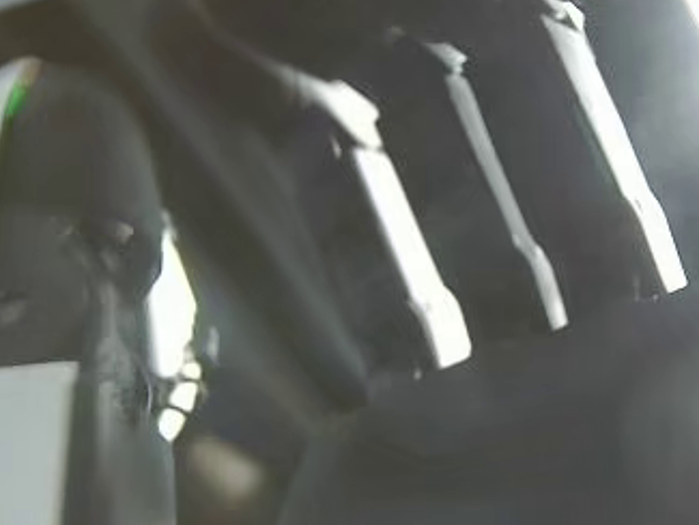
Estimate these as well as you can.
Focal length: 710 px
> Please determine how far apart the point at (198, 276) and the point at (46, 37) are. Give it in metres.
0.28
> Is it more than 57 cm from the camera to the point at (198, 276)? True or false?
true
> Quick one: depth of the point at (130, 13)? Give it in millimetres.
797
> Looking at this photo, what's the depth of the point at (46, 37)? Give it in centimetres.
76
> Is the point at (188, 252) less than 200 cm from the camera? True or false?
true
